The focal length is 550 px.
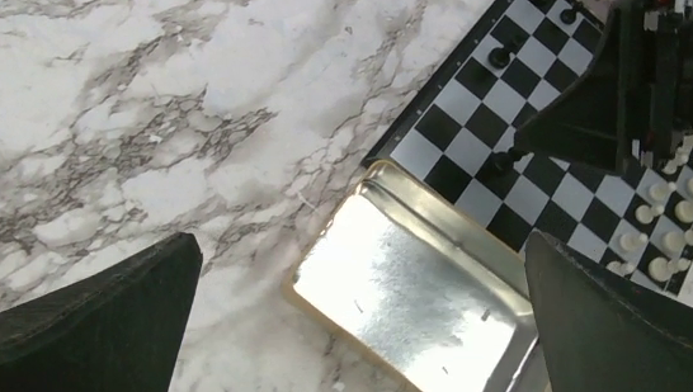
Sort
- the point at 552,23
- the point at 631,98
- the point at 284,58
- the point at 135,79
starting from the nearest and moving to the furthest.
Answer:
1. the point at 631,98
2. the point at 135,79
3. the point at 284,58
4. the point at 552,23

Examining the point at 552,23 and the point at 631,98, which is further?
the point at 552,23

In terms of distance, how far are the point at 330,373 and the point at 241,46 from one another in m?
0.263

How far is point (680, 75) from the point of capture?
276mm

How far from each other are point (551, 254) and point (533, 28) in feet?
1.416

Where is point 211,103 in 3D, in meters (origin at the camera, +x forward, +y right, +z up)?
(0.429, -0.103, 0.072)

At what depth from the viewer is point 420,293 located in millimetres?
420

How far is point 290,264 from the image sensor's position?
1.338 ft

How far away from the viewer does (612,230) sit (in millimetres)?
457

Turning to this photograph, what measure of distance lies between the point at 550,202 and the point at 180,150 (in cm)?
29.8

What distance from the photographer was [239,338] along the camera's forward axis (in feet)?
1.269

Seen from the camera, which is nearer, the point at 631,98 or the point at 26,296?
the point at 631,98

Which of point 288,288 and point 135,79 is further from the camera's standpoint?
point 135,79

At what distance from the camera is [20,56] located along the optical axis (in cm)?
40.8

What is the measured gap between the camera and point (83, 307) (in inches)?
3.79

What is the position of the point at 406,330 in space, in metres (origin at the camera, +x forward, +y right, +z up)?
(0.410, 0.045, -0.100)

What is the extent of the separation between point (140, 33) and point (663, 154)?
1.241ft

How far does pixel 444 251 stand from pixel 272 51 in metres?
0.215

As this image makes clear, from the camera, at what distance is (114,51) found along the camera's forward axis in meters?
0.424

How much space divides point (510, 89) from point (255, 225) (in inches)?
9.80

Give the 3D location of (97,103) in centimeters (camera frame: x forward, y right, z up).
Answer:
(41.0, -18.1, 6.8)

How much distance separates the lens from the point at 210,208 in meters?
0.407

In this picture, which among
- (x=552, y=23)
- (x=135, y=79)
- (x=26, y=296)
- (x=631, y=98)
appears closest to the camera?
(x=631, y=98)
